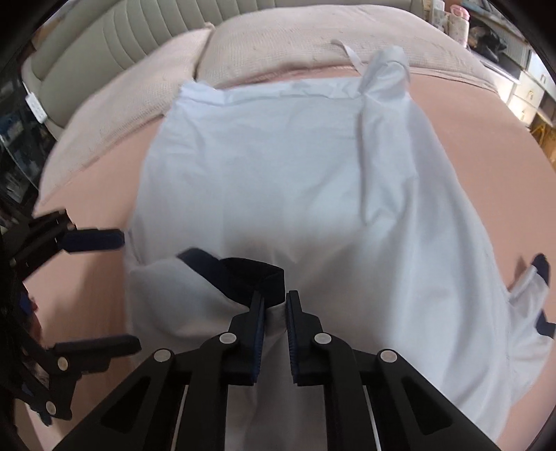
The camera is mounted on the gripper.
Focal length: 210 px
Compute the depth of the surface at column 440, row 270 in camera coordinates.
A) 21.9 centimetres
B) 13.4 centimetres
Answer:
B) 13.4 centimetres
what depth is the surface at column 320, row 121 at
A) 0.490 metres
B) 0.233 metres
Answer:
B) 0.233 metres
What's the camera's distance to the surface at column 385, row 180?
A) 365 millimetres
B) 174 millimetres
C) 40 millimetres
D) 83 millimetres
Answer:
B) 174 millimetres
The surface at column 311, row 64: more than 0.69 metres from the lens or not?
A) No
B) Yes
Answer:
A) No
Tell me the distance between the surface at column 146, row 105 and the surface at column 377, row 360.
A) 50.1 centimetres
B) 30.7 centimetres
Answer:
A) 50.1 centimetres
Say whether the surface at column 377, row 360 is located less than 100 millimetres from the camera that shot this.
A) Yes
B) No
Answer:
A) Yes
